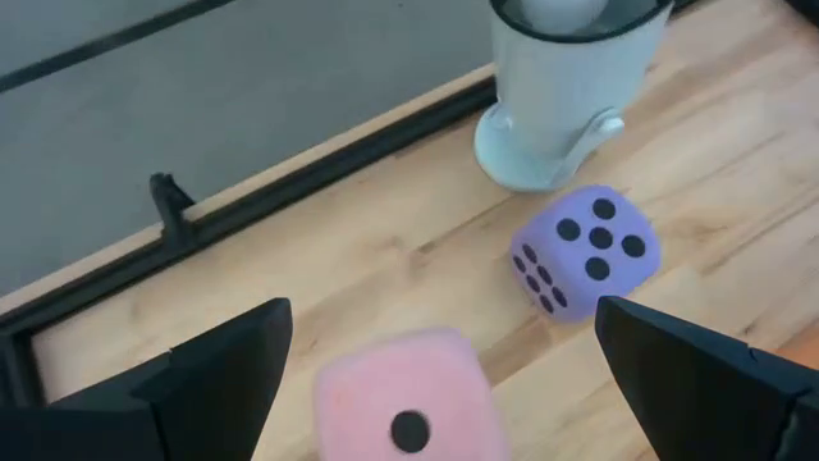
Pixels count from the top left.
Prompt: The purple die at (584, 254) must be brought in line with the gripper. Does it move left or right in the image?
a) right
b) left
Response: b

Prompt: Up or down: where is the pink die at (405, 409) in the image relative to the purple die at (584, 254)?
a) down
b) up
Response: a

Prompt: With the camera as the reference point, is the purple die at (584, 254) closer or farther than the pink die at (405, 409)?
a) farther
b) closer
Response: a

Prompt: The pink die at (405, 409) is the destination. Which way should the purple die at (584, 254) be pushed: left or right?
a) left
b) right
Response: a

